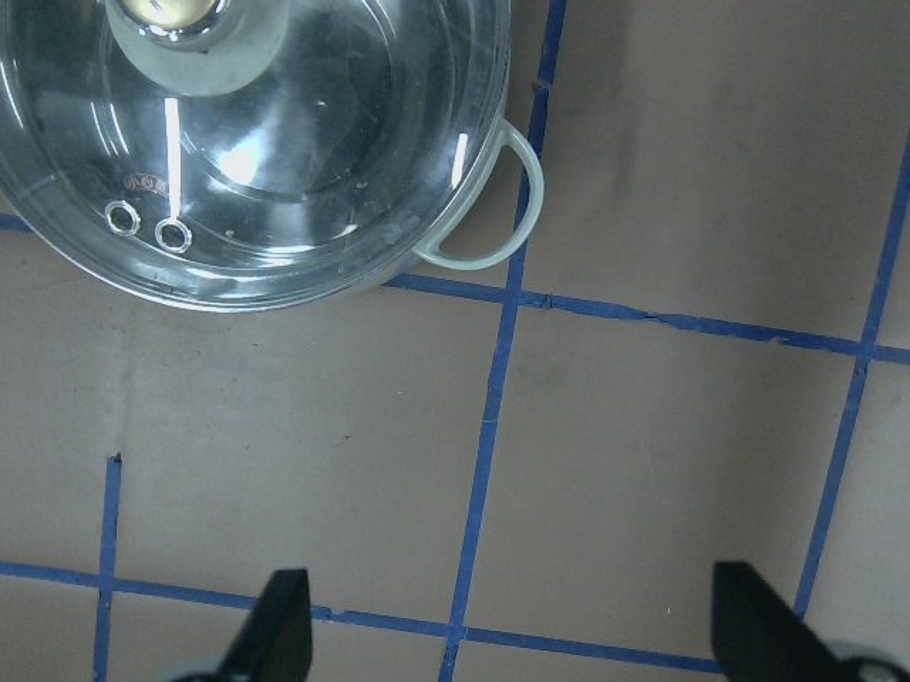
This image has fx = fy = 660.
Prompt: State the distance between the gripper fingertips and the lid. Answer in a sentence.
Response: Right now, the lid is 311mm from the gripper tips.

